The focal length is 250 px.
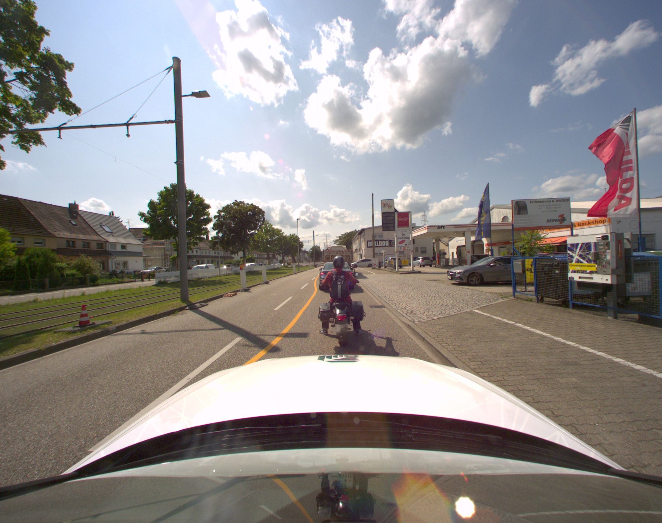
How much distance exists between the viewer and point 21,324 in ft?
24.9

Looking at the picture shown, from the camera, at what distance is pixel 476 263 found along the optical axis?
13295mm

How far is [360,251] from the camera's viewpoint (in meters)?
59.4

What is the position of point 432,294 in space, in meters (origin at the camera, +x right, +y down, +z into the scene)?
(3.94, 1.25, 9.67)

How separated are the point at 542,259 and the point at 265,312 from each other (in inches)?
321

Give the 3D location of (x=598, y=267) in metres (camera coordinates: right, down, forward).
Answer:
(5.64, 0.13, 5.19)

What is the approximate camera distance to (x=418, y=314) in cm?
678

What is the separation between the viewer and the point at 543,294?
700 cm

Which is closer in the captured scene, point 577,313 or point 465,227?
point 577,313

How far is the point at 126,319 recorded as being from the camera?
7339 millimetres

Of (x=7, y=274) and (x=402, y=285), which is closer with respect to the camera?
(x=402, y=285)

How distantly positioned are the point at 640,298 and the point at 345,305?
18.7 feet

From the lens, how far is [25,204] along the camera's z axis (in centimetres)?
3083

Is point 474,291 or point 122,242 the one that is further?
point 122,242

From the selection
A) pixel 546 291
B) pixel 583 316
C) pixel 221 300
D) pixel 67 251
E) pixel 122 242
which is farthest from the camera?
pixel 122 242

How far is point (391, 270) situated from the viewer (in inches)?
1112

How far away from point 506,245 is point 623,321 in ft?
110

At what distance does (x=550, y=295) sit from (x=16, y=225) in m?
45.7

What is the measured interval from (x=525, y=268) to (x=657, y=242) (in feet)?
78.8

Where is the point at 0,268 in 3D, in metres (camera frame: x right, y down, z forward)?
(-28.94, 0.56, 22.41)

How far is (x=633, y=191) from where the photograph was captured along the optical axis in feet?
26.7

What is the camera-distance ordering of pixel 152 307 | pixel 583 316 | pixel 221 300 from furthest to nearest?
pixel 221 300
pixel 152 307
pixel 583 316

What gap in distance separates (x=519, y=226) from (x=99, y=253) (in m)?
47.2
